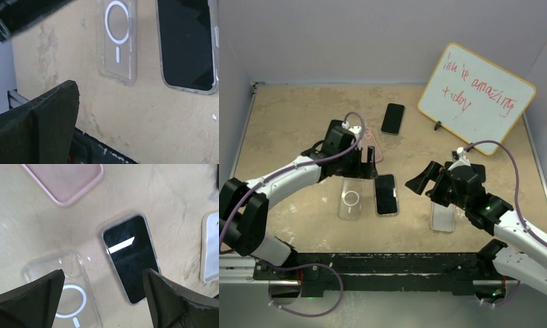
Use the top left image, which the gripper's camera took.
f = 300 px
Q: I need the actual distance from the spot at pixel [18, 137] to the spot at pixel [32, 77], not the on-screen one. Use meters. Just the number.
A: 0.589
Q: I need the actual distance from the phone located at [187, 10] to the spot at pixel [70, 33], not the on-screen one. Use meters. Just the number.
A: 0.259
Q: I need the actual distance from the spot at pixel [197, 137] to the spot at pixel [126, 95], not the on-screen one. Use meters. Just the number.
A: 0.121
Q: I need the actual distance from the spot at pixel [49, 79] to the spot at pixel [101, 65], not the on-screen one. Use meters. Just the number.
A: 0.192
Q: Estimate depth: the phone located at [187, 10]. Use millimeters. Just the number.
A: 266
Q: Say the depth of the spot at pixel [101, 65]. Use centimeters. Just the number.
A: 43.0
